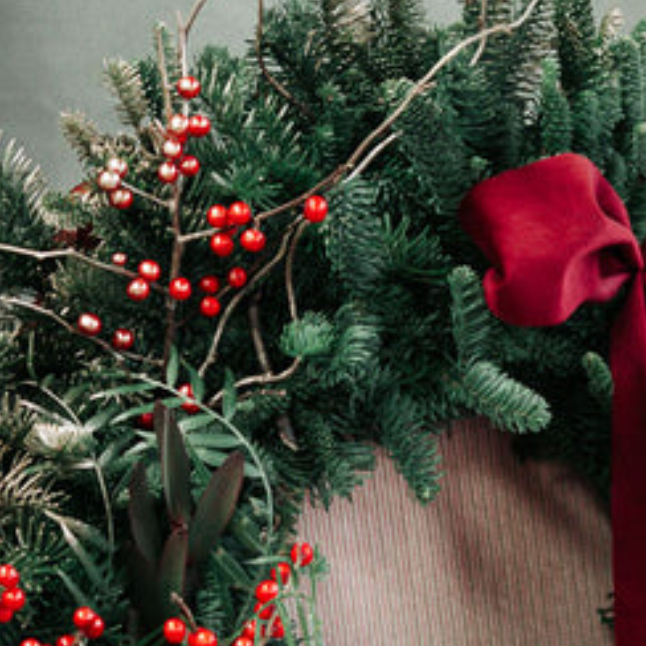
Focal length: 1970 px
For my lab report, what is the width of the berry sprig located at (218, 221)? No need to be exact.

0.11 m

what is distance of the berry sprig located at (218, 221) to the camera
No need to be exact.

0.96 m

